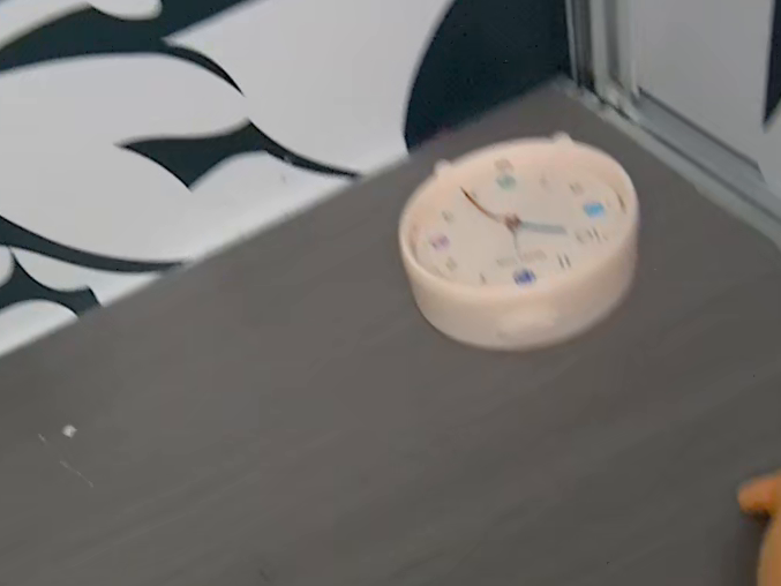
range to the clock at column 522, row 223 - 16.8 in
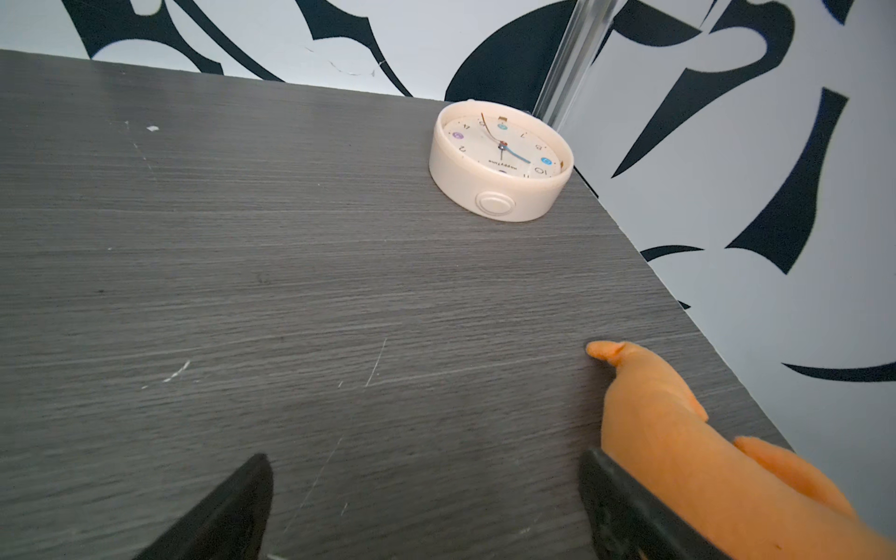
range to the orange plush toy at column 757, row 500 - 3.9 in
